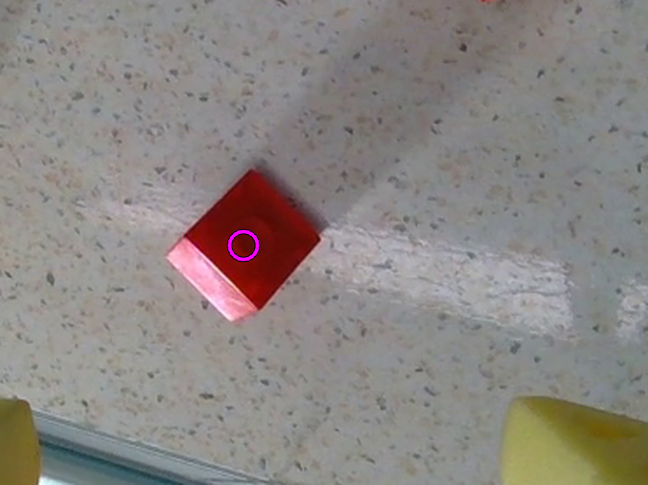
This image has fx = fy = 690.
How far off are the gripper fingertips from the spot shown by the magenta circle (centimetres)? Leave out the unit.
11.5

